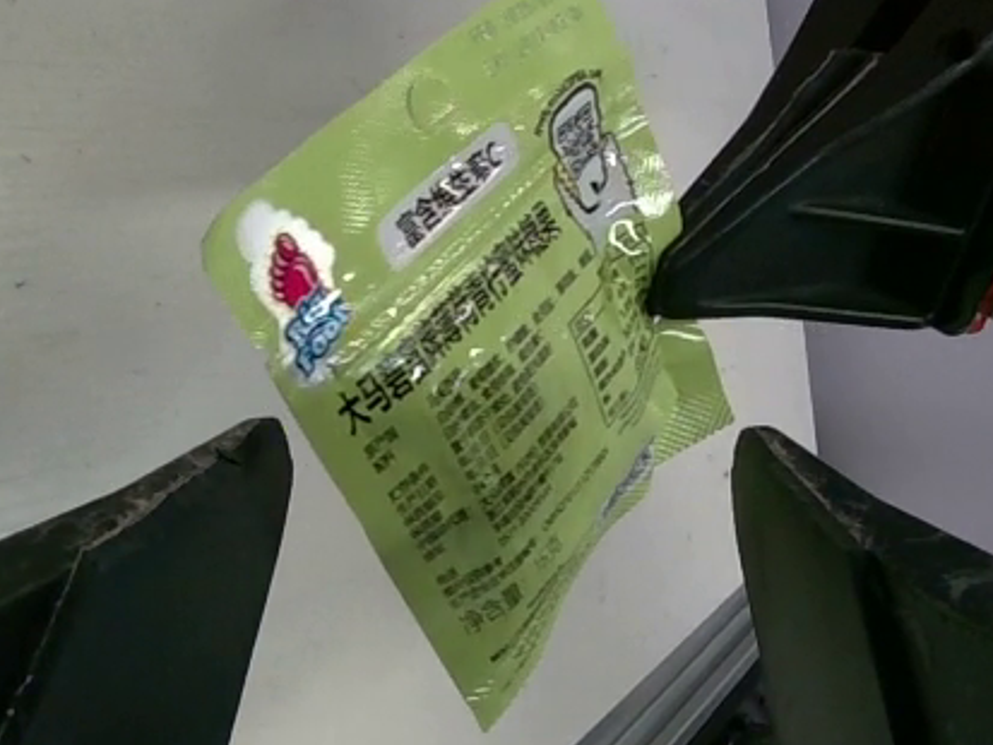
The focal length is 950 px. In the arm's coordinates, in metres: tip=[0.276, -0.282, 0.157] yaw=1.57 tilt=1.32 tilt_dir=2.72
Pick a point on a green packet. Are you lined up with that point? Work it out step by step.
Green packet: pixel (438, 270)
Spot straight below the gripper: (477, 446)
Offset right in the picture ≈ -0.016 m
Offset up in the picture ≈ 0.025 m
Picture right, in the arm's axes = (cos(yaw), sin(yaw)) = (cos(1.57), sin(1.57)) = (0.001, 1.000)
Picture up, in the arm's axes = (-sin(yaw), cos(yaw)) = (-1.000, 0.001)
Move = offset right × picture right + offset up × picture up = -0.016 × (0.001, 1.000) + 0.025 × (-1.000, 0.001) = (-0.025, -0.016) m
Target = tip + move = (0.276, -0.282) + (-0.025, -0.016) = (0.251, -0.298) m
Distance to move = √((-0.025)² + (-0.016)²) = 0.030 m
Lined up (within 0.02 m)? 0.030 ≥ 0.02, so no
